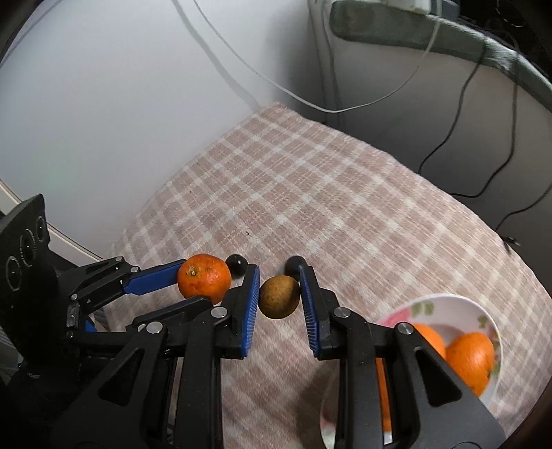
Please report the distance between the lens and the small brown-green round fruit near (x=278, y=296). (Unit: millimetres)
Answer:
The camera is 113 mm from the small brown-green round fruit near (x=278, y=296).
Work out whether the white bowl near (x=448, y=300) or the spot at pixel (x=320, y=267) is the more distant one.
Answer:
That would be the spot at pixel (x=320, y=267).
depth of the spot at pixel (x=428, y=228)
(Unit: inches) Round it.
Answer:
Estimated at 8 in.
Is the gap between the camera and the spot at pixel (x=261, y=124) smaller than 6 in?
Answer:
nope
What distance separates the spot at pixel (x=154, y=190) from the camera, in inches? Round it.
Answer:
Approximately 13 in.
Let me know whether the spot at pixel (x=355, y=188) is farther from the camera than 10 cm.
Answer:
yep
